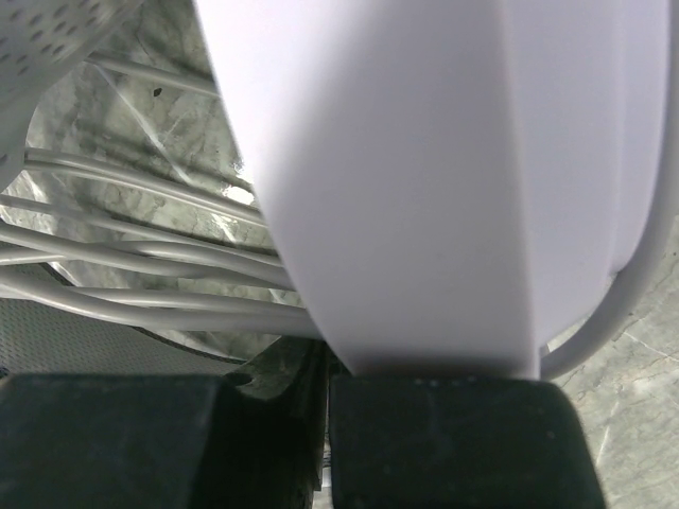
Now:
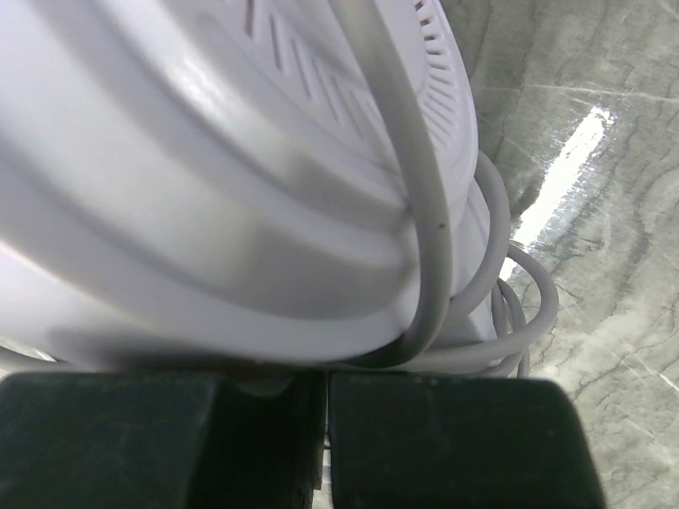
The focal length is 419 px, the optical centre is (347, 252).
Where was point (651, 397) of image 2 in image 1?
hidden
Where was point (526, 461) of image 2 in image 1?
on the gripper
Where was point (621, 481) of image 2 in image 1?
hidden
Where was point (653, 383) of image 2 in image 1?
hidden
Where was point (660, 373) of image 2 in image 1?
hidden
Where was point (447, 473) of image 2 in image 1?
on the gripper
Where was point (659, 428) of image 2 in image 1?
hidden
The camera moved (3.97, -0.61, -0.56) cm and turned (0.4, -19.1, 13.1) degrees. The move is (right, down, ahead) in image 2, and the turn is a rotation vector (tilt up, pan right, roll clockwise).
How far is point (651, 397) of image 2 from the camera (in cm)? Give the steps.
Match in image 1: hidden, so can't triangulate
Depth by eye ≈ 14.4 cm
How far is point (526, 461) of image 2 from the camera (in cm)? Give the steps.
Match in image 1: it moves with the camera, so can't triangulate
Depth by eye ≈ 3.0 cm
